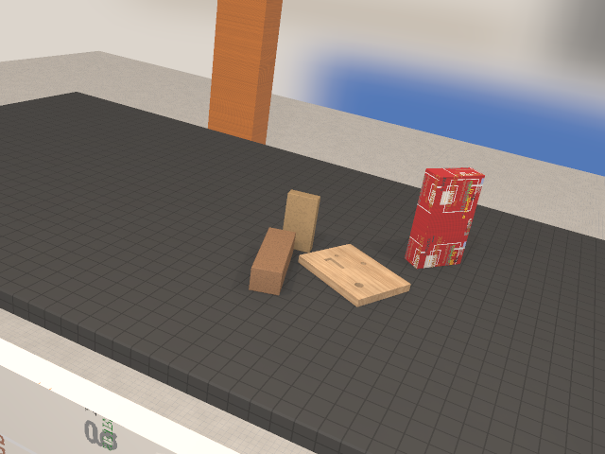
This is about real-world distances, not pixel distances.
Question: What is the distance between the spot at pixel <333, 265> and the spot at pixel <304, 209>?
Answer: 9.4 cm

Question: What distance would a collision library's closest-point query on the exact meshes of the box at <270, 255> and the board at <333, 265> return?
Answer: 1.2 cm

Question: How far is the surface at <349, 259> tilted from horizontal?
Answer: 0°

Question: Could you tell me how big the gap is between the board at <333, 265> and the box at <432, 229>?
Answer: 6.1 cm

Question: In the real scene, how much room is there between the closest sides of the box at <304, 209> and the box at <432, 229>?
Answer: 14.9 cm

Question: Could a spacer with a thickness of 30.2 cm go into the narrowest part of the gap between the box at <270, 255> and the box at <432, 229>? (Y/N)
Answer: N

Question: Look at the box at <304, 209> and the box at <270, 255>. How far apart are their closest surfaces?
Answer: 1.2 cm

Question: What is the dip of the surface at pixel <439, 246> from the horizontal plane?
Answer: 90°

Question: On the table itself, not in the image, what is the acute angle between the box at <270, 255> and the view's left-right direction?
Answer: 83°

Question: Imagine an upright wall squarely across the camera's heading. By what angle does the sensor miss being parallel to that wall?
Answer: 24°

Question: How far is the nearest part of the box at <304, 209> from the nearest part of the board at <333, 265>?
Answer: 1.6 cm

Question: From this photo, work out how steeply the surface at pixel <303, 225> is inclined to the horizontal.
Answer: 90°

